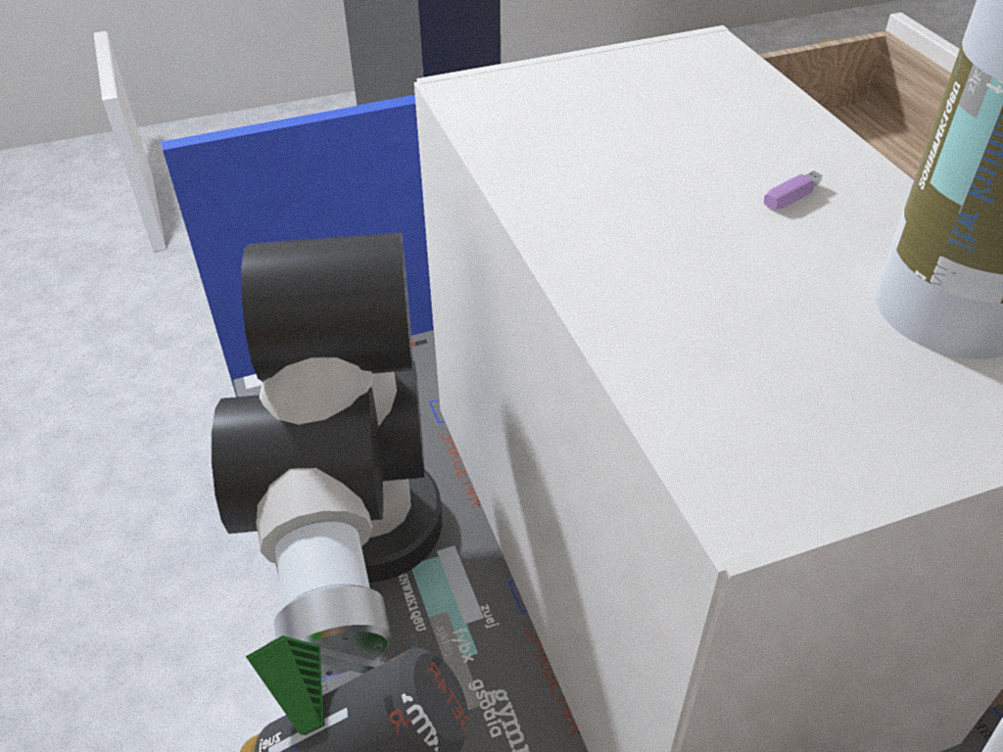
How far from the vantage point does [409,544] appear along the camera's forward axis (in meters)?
0.857

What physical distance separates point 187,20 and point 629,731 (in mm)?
2756

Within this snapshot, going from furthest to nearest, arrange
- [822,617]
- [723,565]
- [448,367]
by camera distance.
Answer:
[448,367]
[822,617]
[723,565]

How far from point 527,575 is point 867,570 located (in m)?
0.386

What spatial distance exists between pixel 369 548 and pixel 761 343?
1.499 feet

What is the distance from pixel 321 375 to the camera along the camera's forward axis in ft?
2.178

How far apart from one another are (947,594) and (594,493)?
0.206 meters

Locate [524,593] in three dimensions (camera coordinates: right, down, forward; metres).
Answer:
(0.021, 0.196, 0.839)

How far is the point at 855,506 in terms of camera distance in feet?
1.465

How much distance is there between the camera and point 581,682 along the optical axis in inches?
28.30

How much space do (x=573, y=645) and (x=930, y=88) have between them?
578mm

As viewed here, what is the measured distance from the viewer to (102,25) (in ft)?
9.022

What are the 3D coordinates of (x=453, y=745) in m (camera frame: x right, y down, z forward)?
(-0.029, 0.218, 0.550)

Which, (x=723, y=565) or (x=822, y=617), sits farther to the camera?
(x=822, y=617)

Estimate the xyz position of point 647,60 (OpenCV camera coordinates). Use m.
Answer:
(0.123, -0.264, 0.781)

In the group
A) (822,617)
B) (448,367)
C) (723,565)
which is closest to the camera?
(723,565)

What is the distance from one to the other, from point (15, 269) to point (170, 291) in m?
0.445

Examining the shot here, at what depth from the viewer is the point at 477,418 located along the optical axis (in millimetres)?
847

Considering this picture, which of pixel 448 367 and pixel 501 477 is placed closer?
pixel 501 477

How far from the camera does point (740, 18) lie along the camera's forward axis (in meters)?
3.448

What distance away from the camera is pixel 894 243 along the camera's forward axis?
529 millimetres

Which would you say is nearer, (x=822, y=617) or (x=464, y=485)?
(x=822, y=617)

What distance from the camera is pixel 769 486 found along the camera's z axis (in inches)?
17.95
